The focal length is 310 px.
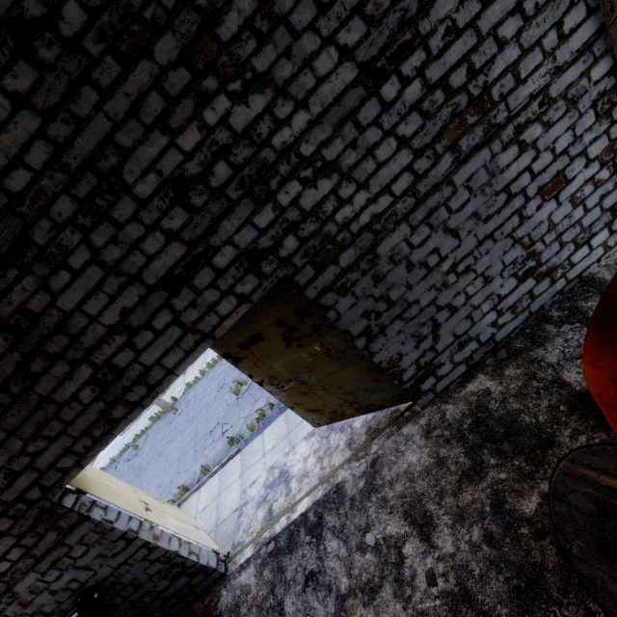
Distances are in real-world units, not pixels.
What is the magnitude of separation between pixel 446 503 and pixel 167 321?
16.4 feet

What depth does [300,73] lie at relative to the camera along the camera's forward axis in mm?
3756

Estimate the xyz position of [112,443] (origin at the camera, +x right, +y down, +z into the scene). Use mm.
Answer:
(-14676, 10133, 23078)

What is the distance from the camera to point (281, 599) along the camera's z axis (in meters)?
5.52

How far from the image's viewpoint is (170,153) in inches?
149

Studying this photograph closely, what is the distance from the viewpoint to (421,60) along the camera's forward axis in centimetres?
394

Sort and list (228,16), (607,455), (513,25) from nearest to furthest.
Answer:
1. (607,455)
2. (228,16)
3. (513,25)

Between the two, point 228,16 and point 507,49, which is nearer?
point 228,16

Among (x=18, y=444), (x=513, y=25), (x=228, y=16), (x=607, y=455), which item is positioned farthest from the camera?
(x=18, y=444)

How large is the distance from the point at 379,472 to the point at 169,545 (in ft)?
14.6

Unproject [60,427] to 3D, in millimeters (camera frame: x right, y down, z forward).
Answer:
(-3847, 1845, 4781)

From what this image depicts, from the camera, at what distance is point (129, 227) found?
399cm

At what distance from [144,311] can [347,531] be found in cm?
503

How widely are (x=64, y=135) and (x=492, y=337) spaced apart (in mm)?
7066

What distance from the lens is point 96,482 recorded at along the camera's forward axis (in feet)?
21.9

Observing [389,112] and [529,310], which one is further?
[529,310]

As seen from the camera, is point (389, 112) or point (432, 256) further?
point (432, 256)

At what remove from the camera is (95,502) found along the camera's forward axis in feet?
18.7

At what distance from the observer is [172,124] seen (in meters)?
3.70

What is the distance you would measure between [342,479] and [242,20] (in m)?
7.42

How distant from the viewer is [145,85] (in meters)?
3.52

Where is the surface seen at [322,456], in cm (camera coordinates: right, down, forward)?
(33, 349, 727)

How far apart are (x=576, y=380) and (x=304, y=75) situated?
18.7 ft
